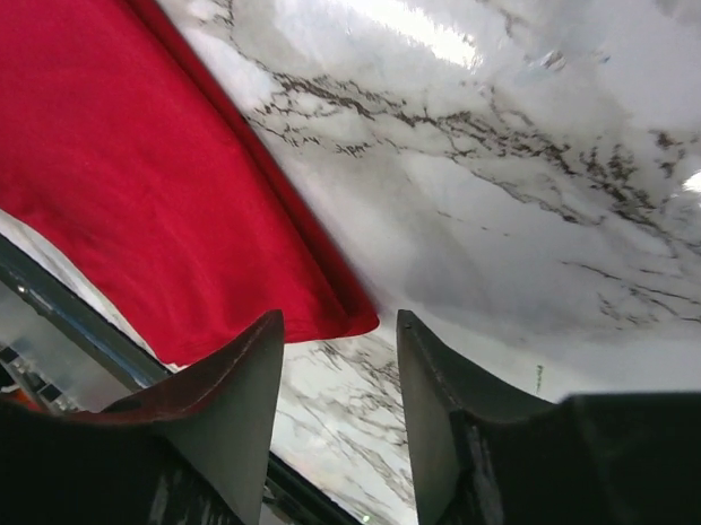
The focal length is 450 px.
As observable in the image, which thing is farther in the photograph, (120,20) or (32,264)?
(32,264)

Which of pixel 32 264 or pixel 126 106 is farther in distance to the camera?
pixel 32 264

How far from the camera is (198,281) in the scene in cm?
23.2

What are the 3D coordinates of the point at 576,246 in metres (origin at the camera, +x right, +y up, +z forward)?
(0.057, 0.004, 0.112)

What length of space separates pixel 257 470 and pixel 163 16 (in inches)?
5.44

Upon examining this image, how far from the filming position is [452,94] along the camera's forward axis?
0.348 ft

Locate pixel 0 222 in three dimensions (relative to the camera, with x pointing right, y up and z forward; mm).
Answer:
(-308, 35, 391)

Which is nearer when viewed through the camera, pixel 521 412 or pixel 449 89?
pixel 521 412

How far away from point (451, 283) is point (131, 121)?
145 millimetres

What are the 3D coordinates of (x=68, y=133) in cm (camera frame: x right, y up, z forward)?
(-14.0, 6.4, 22.0)

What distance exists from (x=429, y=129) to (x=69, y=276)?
36.6 cm

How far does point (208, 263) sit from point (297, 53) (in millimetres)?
119

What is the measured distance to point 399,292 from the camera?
0.159 meters

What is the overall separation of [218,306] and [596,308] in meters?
0.175

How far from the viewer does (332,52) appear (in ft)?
0.384

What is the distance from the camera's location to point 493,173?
0.112 metres

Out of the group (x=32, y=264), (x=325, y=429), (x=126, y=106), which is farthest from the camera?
(x=32, y=264)

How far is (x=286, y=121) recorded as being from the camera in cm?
14.0

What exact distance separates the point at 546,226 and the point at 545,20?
1.89 inches

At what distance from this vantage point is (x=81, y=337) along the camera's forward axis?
0.463 m

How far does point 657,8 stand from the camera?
0.077m

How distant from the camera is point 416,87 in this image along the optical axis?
4.33 inches

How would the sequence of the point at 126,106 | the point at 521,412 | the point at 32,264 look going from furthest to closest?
the point at 32,264 → the point at 126,106 → the point at 521,412
